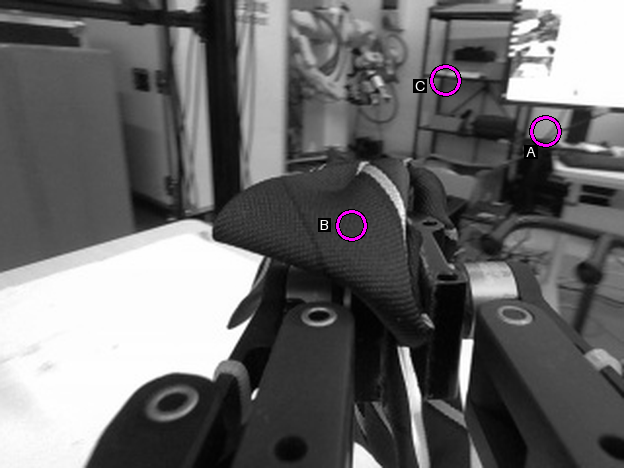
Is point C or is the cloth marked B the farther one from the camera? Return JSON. {"estimate": "point C"}
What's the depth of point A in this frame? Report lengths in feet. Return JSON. {"estimate_ft": 8.7}
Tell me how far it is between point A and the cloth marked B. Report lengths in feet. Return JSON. {"estimate_ft": 10.0}
